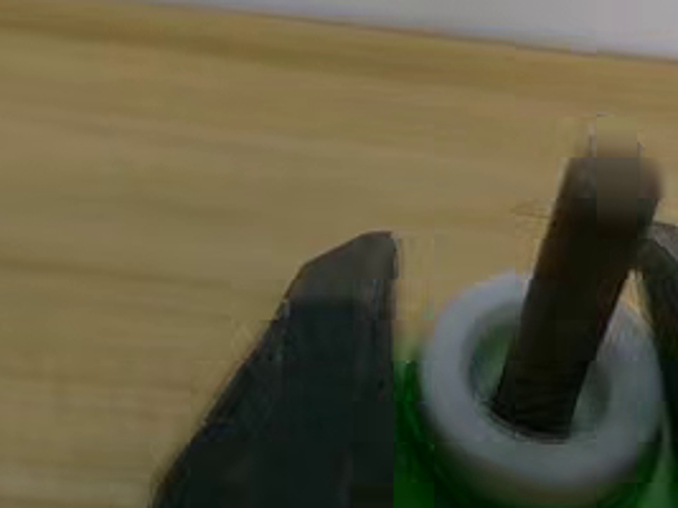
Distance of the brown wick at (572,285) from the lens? 75mm
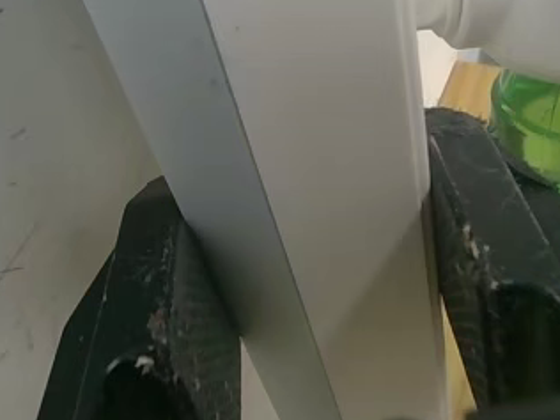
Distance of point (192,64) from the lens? 65mm
